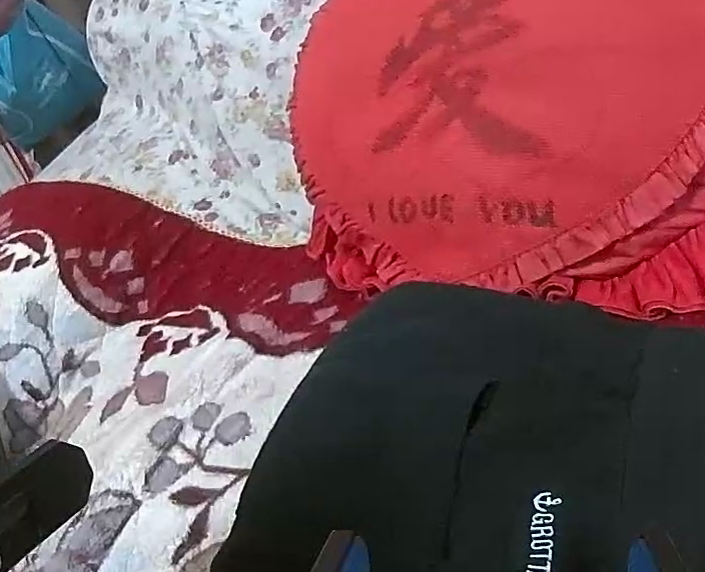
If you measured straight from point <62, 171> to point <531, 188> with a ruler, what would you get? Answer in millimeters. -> distance from point <62, 171> to point <531, 188> is roughly 709 millimeters
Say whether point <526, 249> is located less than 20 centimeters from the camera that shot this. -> no
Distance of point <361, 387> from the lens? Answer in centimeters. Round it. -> Point <361, 387> is at a depth of 26 centimeters.
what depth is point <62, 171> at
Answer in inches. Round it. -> The z-distance from the camera to point <62, 171> is 32 inches.
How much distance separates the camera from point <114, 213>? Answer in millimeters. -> Point <114, 213> sits 626 millimeters from the camera.
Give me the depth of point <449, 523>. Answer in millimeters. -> The z-distance from the camera to point <449, 523> is 206 millimeters.
